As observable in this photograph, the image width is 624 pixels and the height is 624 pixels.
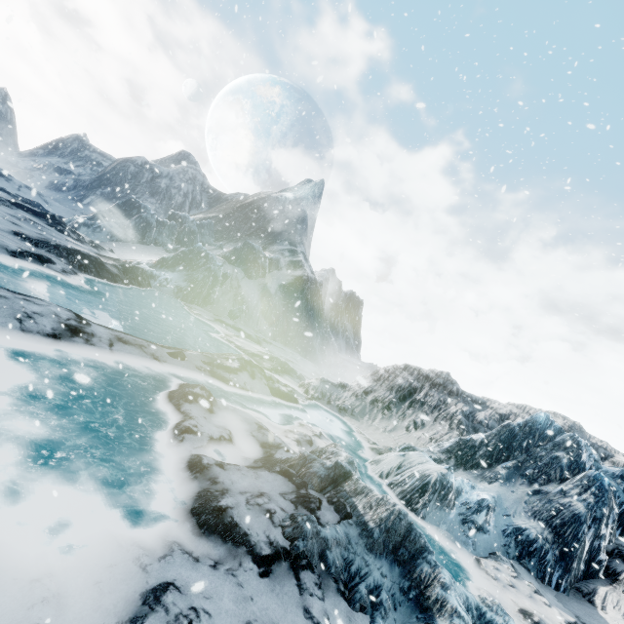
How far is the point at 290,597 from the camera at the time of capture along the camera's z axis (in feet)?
12.9

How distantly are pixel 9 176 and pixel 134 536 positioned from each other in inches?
2621

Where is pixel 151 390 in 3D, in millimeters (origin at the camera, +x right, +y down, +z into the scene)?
(-4329, 2119, 8422)

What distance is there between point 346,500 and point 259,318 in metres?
31.8

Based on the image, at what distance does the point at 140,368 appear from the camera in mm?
9078

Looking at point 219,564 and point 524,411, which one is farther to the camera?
point 524,411

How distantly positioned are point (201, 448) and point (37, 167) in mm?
101573

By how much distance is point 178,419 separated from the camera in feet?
23.3

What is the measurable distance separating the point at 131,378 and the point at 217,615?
6.52 metres

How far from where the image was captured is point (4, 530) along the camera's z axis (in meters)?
3.27

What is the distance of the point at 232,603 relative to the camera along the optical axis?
348 centimetres

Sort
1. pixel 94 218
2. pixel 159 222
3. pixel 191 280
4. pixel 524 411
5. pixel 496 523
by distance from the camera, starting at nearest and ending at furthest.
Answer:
pixel 496 523, pixel 524 411, pixel 191 280, pixel 94 218, pixel 159 222

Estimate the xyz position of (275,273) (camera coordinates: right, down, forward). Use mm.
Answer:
(-5266, -5547, 44938)

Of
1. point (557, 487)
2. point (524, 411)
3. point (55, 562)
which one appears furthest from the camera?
point (524, 411)

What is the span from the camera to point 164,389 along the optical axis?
28.4 feet

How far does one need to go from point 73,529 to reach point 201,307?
2971 cm

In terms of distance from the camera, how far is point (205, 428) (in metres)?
7.09

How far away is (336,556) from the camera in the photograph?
4730 mm

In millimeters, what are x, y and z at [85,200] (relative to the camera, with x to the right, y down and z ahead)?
(-51631, -25427, 71062)

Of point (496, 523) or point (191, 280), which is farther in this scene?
point (191, 280)

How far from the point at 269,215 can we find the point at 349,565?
195 ft

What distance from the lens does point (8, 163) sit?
2837 inches

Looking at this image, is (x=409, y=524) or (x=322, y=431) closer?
(x=409, y=524)
